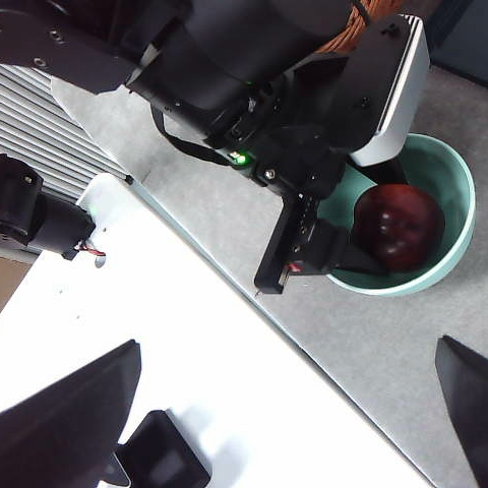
**Question:** The distance from the gripper fingertips to the teal bowl located at (433, 167) is what in centimeters? Number only.
**Answer:** 23.5

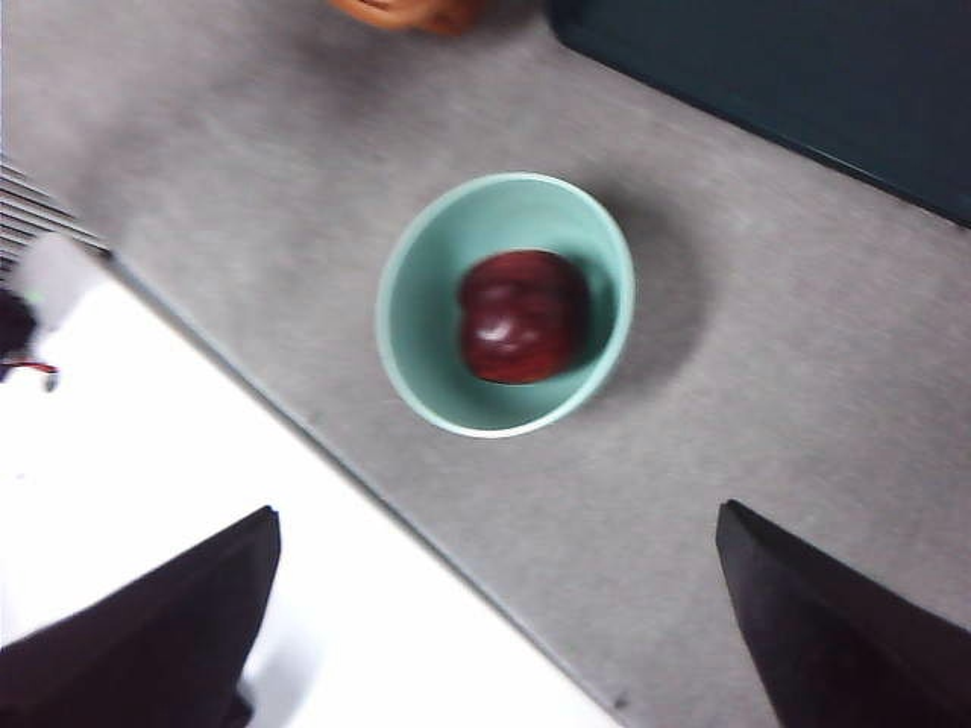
**Question:** The distance from the gripper fingertips to the dark tray located at (857, 84) is what in centimeters? Number only.
**Answer:** 28.9

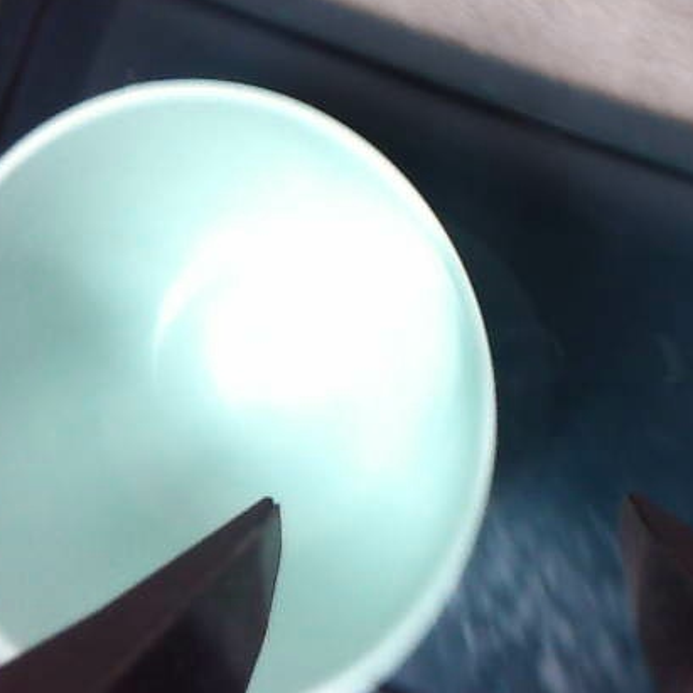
**Question:** The distance from the gripper fingertips to the teal bowl located at (191, 309) is what in centimeters? Number only.
**Answer:** 10.6

